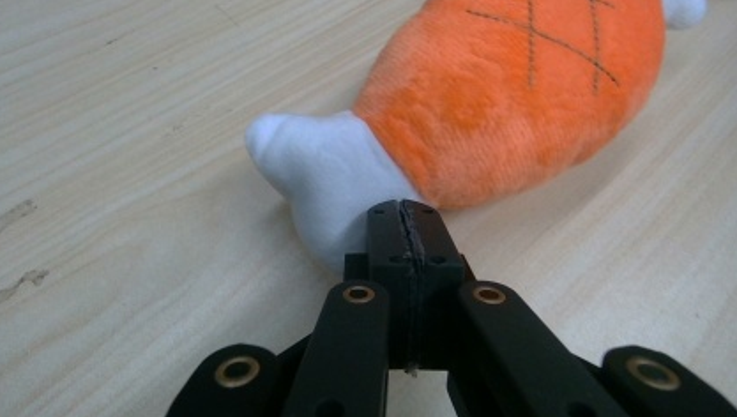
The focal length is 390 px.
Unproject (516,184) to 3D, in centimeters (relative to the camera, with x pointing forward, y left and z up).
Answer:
(11.6, -4.5, 0.7)

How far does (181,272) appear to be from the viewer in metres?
0.126

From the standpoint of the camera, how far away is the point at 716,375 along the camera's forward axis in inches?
4.80

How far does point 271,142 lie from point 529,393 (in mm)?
86

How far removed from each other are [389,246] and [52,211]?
0.416 feet

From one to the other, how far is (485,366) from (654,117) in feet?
0.528

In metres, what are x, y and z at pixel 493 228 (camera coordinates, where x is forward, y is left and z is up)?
(0.139, -0.045, -0.007)

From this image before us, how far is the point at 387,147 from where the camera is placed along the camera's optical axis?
0.107 m

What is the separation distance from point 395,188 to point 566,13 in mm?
71

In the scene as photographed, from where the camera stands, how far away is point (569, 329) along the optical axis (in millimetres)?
125

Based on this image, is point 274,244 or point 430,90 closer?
point 430,90

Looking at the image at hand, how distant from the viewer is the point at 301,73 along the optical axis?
16.5 cm

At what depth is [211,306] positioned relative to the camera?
0.122 meters

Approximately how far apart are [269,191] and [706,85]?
0.199 meters

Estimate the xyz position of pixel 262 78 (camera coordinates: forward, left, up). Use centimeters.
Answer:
(16.2, 4.5, 5.5)

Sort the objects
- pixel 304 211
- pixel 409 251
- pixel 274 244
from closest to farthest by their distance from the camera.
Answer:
pixel 409 251 → pixel 304 211 → pixel 274 244

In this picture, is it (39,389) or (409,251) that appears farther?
(39,389)

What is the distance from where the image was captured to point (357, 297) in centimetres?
7.3

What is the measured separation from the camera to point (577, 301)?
5.10 inches

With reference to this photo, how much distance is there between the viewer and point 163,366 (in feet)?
0.374

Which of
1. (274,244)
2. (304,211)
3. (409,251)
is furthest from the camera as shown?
(274,244)

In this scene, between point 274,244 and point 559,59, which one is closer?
point 559,59

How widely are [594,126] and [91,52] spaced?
0.653 ft
